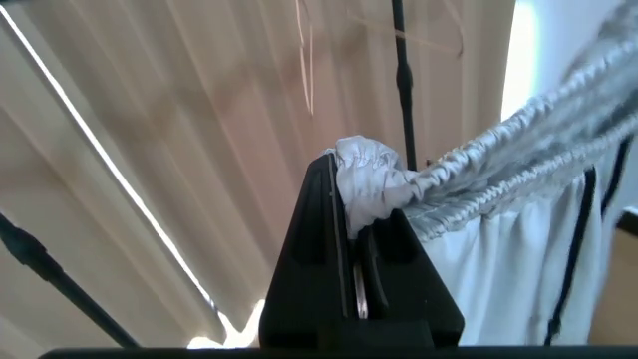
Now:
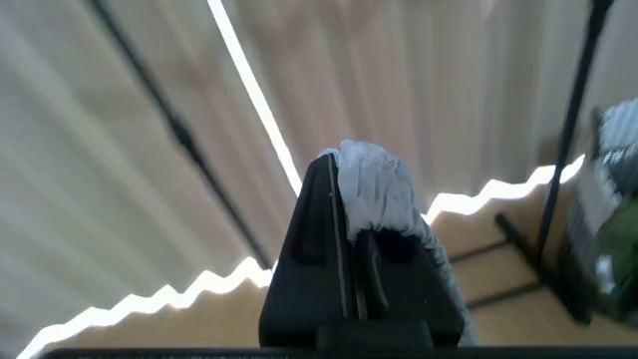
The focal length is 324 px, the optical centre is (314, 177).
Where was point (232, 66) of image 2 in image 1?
[94, 156]
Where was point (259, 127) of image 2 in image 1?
[135, 213]
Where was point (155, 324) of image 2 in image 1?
out of view
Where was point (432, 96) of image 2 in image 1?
[305, 158]
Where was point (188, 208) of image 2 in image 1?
[56, 321]
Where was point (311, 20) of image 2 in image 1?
[176, 105]
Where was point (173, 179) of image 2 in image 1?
[31, 291]
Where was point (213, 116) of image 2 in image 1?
[78, 210]
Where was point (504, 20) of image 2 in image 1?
[350, 91]
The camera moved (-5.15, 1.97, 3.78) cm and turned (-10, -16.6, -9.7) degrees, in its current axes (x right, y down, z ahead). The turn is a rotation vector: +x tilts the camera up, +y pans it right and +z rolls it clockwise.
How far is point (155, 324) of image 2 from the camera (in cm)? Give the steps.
In image 1: out of view, so can't triangulate
Depth ≈ 121.0 cm
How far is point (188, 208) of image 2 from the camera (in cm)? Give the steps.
In image 1: (56, 321)
Lens distortion: small
Without the rotation = (56, 321) rotated by (10, 16.6, 9.7) degrees = (179, 212)
Parallax in x = 179 - 188 = -9 px, too small to triangulate
Depth ≈ 100.7 cm
